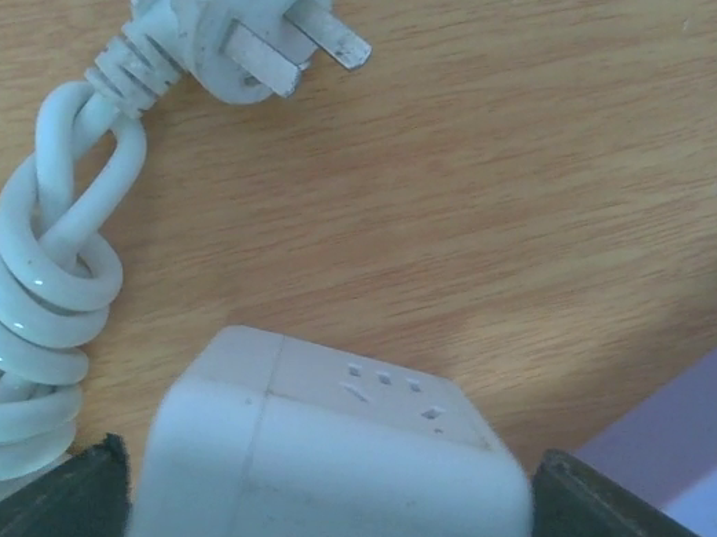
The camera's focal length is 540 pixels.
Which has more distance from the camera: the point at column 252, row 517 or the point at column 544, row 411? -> The point at column 544, row 411 is deeper.
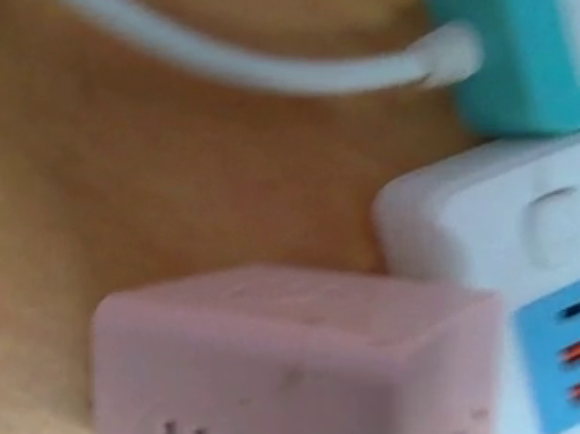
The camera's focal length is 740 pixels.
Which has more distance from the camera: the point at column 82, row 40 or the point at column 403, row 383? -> The point at column 82, row 40 is deeper.
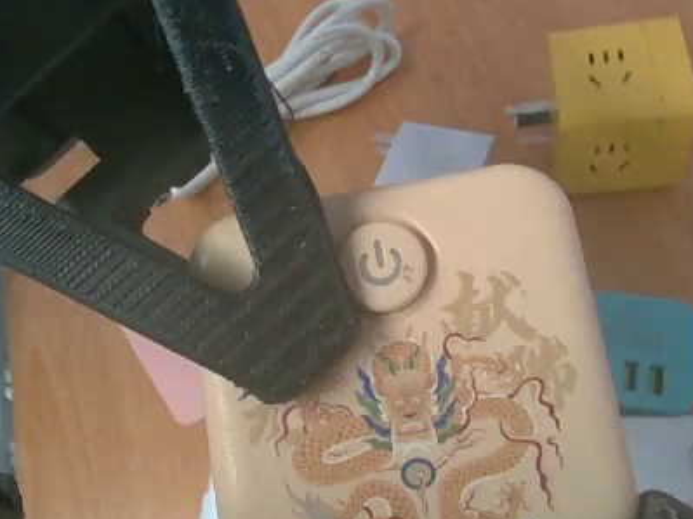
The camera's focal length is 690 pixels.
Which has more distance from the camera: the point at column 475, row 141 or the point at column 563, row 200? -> The point at column 475, row 141 is deeper.
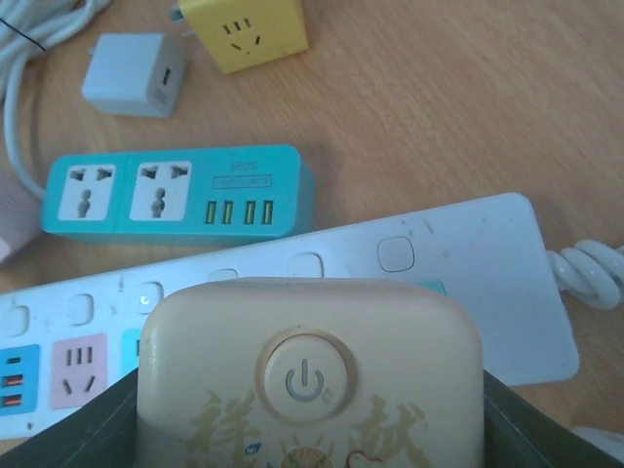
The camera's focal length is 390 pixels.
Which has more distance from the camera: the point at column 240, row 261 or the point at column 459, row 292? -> The point at column 240, row 261 is deeper.
